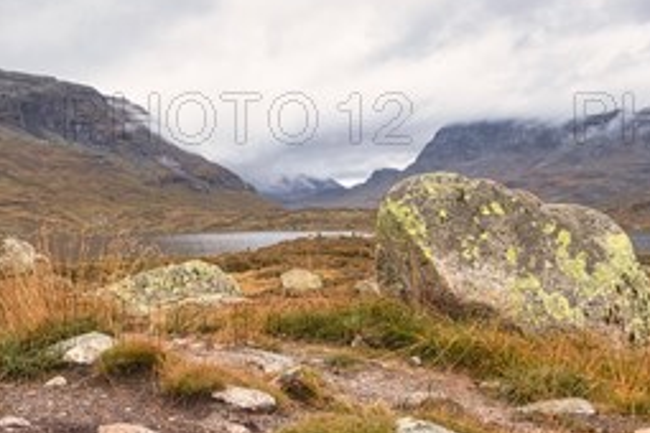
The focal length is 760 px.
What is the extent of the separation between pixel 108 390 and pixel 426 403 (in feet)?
11.7

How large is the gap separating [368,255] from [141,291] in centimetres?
3565

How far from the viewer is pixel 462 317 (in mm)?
14550

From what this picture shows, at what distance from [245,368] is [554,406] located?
3.70 meters

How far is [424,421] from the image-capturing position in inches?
284

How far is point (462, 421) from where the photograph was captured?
773 centimetres

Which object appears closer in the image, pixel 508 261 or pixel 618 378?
pixel 618 378

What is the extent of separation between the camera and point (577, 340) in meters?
13.2

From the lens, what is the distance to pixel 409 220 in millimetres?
15871

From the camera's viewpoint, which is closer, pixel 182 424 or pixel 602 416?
pixel 182 424

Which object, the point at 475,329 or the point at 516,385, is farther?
the point at 475,329

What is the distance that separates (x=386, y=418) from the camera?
721 centimetres

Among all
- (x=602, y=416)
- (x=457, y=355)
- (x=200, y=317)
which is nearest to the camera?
(x=602, y=416)

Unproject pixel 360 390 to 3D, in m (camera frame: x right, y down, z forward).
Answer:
(0.45, 2.21, 9.70)

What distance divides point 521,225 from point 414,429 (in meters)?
9.85

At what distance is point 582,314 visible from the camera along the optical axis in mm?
14805

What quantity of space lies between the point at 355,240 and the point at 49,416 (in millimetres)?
59787

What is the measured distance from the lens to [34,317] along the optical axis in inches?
401

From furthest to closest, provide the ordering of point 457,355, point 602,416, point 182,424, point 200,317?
1. point 200,317
2. point 457,355
3. point 602,416
4. point 182,424

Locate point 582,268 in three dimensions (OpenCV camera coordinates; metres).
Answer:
(5.14, 1.05, 15.34)

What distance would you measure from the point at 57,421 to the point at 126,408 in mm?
750

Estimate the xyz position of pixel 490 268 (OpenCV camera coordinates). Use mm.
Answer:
(3245, 1037, 15045)

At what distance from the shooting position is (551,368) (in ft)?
33.1
